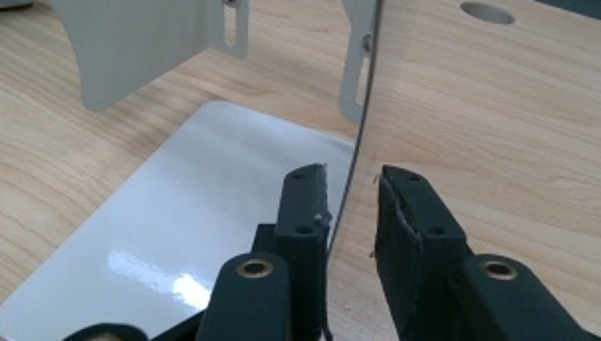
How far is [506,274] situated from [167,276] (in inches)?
4.24

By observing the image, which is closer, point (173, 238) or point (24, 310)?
point (24, 310)

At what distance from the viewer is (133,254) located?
14.6cm

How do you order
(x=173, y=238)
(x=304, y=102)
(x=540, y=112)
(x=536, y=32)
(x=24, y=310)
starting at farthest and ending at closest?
(x=536, y=32)
(x=540, y=112)
(x=304, y=102)
(x=173, y=238)
(x=24, y=310)

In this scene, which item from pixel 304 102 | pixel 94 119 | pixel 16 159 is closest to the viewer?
pixel 16 159

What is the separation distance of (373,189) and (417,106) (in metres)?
0.08

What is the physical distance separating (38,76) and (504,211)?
0.761 feet

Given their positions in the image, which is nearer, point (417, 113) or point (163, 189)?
point (163, 189)

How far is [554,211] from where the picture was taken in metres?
0.19

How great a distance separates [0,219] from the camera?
0.15 metres

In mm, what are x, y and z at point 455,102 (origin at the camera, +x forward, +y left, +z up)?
(255, -92, 41)

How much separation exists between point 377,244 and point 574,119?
22.0 cm

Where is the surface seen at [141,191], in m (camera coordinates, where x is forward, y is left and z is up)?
(0.169, 0.061, -0.008)

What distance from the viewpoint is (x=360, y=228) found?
16.7 cm

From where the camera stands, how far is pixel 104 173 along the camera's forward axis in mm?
174

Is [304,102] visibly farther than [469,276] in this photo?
Yes

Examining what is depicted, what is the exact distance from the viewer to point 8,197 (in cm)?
15.9

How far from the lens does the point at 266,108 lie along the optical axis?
22.4 cm

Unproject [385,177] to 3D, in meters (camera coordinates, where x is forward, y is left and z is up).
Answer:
(0.100, -0.020, -0.002)

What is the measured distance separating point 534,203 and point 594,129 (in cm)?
9.9

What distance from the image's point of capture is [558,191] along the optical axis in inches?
7.92

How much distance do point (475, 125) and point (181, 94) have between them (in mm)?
159

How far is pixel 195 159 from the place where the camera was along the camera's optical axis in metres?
0.19
